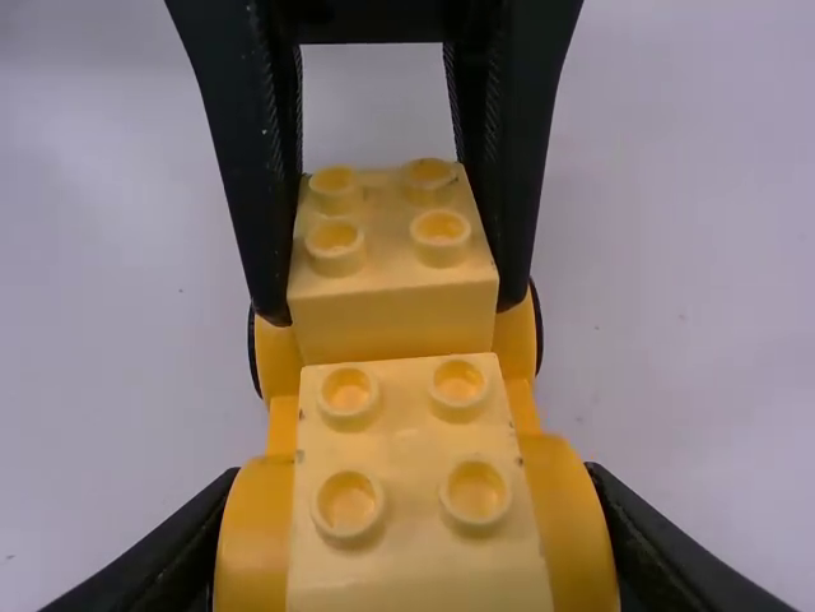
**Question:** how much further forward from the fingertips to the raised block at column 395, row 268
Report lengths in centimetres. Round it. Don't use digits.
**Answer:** one centimetre

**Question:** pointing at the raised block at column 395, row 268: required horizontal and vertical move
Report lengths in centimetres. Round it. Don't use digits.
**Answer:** zero centimetres left / four centimetres up

